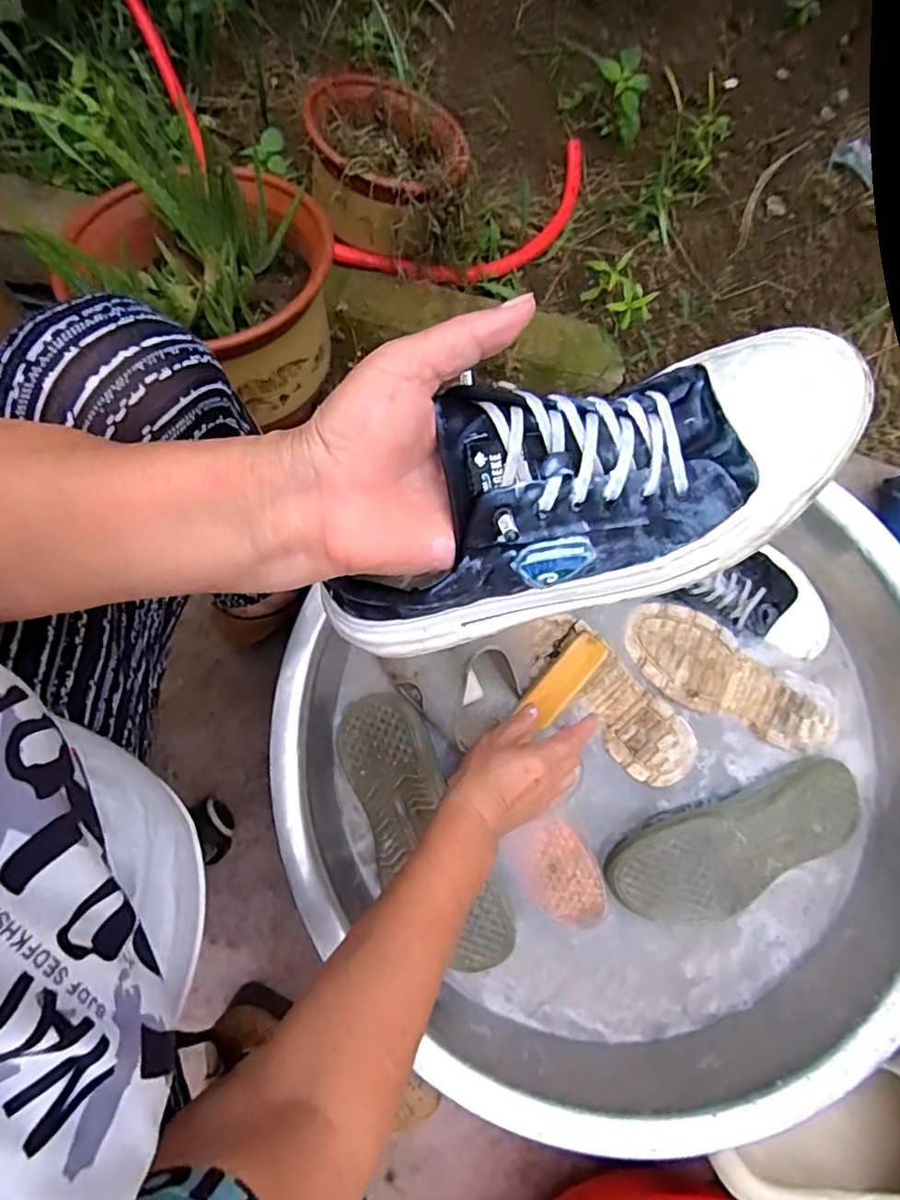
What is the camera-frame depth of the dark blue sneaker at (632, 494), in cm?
28.2
